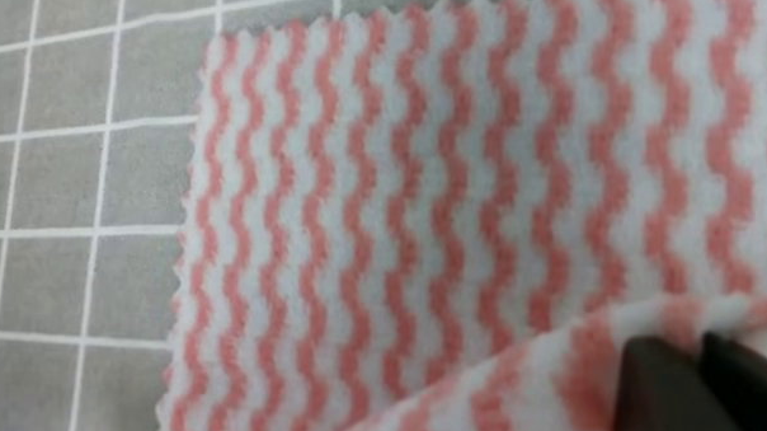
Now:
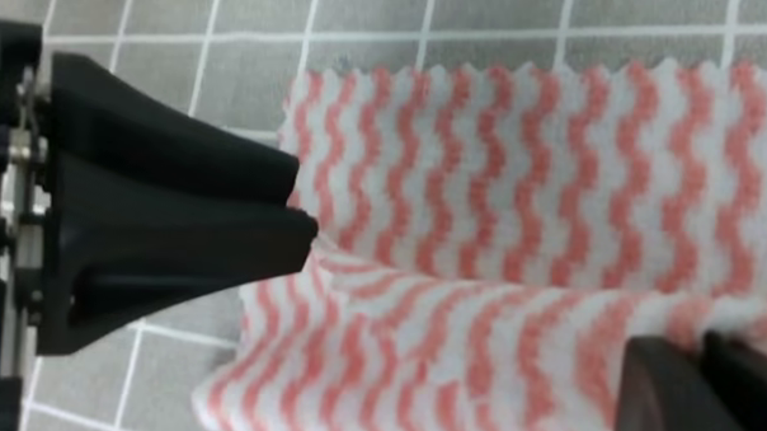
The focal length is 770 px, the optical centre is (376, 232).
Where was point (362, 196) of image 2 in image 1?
[285, 161]
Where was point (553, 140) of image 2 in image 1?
[474, 77]
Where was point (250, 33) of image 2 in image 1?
[161, 12]
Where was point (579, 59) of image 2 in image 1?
out of view
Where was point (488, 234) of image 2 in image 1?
[415, 185]
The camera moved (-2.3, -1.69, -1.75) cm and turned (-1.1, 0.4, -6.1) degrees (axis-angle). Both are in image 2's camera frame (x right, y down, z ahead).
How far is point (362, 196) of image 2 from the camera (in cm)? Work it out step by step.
Same point in image 1: (285, 161)
Lens distortion: small
Without the rotation = (285, 161) rotated by (1.1, -0.4, 6.1) degrees = (288, 136)
Parallax in x = 288 - 362 = -74 px
Pixels from centre = 288 - 376 = -88 px
Depth = (focal length * move right - pixels from centre * move ahead) / parallax = (770 * (-2.3) - (-88) * (-1.75)) / (-74) = (-1771 - 154) / (-74) = -1925 / (-74) = 26.0 cm
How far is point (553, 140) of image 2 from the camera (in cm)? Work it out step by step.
Same point in image 1: (474, 77)
Lens distortion: small
Without the rotation = (474, 77) rotated by (1.1, -0.4, 6.1) degrees = (486, 73)
Parallax in x = 486 - 553 = -67 px
Pixels from centre = 486 - 376 = 110 px
Depth = (focal length * move right - pixels from centre * move ahead) / parallax = (770 * (-2.3) - 110 * (-1.75)) / (-67) = (-1771 - (-192.5)) / (-67) = -1578.5 / (-67) = 23.6 cm
